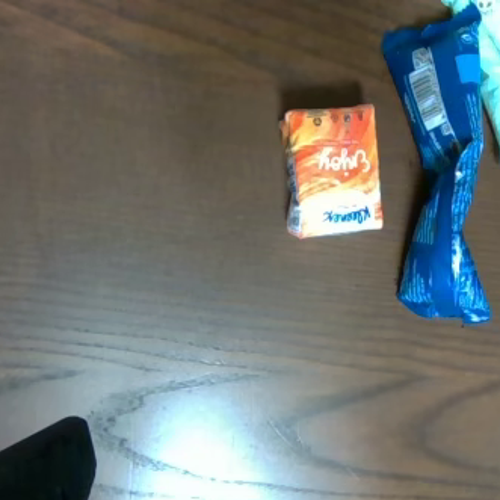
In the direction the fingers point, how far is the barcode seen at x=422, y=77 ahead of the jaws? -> 24.2 cm
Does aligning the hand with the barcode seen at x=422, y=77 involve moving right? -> yes
